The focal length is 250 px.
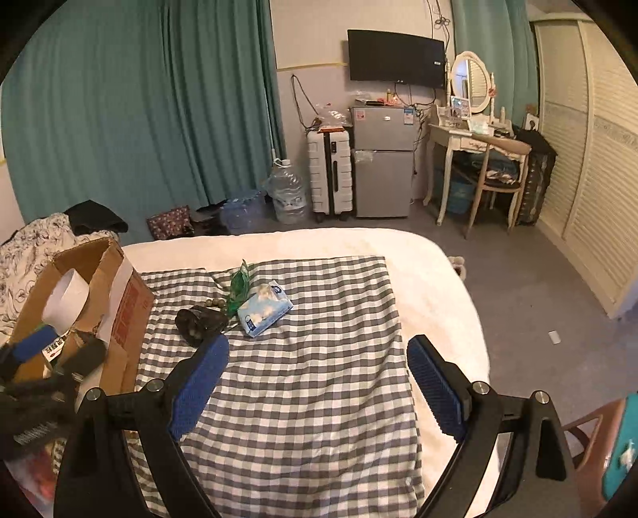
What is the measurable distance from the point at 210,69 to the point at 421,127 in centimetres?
176.0

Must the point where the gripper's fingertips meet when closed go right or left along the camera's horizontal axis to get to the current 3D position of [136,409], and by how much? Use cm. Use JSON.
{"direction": "left", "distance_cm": 6.2}

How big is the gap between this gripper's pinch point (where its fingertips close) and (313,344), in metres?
0.176

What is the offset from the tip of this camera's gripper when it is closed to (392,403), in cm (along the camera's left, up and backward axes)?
(-7.4, -10.2, -8.8)

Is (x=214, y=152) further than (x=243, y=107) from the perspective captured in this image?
Yes

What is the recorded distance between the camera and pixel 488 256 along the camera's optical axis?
4.297ft

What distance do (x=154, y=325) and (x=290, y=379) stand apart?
251mm

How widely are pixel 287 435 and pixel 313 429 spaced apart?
0.028 meters

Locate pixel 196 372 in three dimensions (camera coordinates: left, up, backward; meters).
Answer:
(0.047, -0.040, -0.080)

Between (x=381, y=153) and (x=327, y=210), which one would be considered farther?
(x=327, y=210)

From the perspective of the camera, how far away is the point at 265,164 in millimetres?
1918

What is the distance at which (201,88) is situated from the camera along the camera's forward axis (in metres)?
1.482

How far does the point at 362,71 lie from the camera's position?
131.3cm

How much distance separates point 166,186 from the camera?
1.644 metres

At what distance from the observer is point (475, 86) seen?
46.59 inches

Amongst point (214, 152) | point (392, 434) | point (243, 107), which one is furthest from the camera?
point (214, 152)

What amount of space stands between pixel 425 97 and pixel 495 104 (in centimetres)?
60.9

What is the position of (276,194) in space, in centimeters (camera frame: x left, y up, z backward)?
(29.1, 50.4, -163.9)

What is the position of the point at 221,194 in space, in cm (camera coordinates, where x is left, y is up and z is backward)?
(91.4, 68.4, -211.6)

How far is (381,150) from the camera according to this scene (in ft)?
4.567

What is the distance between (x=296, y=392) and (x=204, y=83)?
87.94 inches

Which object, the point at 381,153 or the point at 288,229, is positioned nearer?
the point at 381,153

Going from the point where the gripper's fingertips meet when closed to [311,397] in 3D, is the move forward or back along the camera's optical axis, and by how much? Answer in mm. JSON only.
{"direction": "forward", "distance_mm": 113}

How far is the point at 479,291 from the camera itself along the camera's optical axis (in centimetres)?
110.8

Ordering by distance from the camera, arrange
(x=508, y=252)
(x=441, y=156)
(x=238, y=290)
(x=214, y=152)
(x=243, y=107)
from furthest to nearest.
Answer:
(x=214, y=152)
(x=243, y=107)
(x=441, y=156)
(x=508, y=252)
(x=238, y=290)

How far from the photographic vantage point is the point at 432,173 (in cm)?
166.5

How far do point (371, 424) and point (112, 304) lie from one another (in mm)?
349
